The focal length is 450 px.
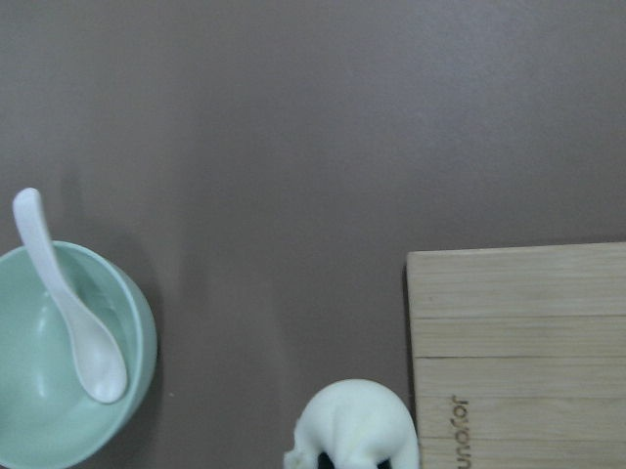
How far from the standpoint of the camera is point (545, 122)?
11.42 inches

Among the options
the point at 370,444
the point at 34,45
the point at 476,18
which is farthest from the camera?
the point at 34,45

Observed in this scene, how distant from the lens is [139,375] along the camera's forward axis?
10.50 inches

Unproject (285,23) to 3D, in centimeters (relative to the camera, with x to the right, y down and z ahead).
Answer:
(-2.2, -15.5, 33.6)

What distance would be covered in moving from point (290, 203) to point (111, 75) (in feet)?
0.594

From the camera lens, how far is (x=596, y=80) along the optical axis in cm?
28.9

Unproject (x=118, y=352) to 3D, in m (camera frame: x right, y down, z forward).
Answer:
(-0.130, 0.079, 0.300)

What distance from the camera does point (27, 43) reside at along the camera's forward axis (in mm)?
376

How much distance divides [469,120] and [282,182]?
13.2 cm

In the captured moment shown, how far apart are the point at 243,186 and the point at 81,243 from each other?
0.425ft

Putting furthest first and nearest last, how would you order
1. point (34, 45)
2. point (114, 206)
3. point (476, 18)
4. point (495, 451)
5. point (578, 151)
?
point (34, 45) > point (114, 206) > point (476, 18) > point (578, 151) > point (495, 451)

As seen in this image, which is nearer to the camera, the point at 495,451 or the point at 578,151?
the point at 495,451

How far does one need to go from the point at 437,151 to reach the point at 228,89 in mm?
158

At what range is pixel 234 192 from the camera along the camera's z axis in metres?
0.320

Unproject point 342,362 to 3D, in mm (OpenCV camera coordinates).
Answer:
(18, 82, 288)

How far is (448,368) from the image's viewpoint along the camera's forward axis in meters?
0.272

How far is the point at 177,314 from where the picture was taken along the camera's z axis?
0.313m

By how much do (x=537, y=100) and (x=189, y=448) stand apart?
322 millimetres

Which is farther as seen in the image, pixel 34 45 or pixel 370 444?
pixel 34 45

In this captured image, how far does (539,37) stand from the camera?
0.984 feet

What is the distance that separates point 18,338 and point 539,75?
39.3cm

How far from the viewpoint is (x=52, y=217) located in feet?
1.124

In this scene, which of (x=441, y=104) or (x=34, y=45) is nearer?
(x=441, y=104)
